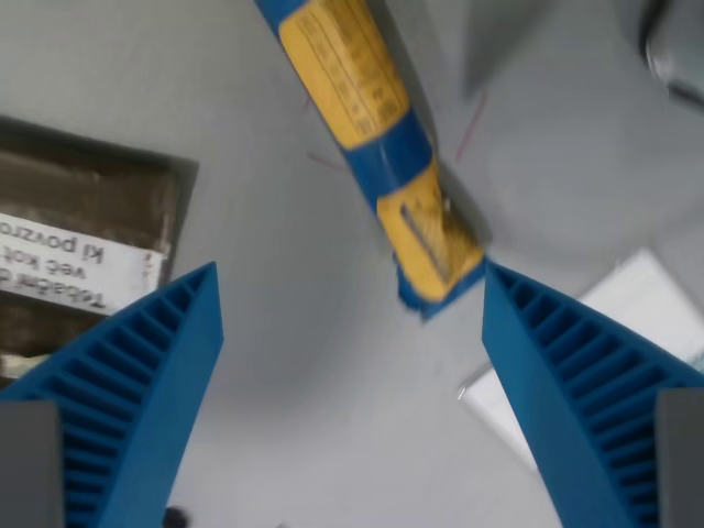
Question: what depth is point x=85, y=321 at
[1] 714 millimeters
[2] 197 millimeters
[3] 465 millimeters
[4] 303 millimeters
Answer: 4

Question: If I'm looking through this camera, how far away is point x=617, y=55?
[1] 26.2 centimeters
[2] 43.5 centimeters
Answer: 1

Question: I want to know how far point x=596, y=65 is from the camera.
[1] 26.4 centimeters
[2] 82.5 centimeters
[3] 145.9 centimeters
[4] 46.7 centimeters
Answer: 1

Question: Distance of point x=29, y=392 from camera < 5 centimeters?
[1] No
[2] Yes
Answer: 1

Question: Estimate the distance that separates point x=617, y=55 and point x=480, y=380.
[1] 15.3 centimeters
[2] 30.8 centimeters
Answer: 1

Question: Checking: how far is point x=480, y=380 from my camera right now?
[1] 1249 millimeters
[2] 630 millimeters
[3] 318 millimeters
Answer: 3

